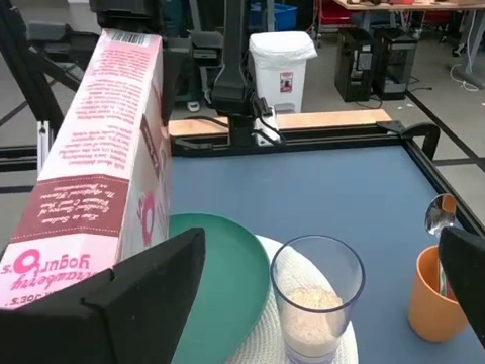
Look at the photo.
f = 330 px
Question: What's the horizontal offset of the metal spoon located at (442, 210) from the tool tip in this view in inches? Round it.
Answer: 6 inches to the right

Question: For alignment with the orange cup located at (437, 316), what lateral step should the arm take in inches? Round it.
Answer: 6 inches to the right

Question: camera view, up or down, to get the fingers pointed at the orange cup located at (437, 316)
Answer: down

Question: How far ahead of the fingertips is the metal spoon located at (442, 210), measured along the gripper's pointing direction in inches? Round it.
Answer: 9 inches

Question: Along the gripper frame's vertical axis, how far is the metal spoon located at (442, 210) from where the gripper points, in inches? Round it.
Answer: 4 inches down

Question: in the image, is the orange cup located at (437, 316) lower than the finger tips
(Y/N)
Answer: Y

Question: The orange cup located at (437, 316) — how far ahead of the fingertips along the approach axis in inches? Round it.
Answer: 7 inches

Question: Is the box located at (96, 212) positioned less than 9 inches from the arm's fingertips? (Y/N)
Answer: Y

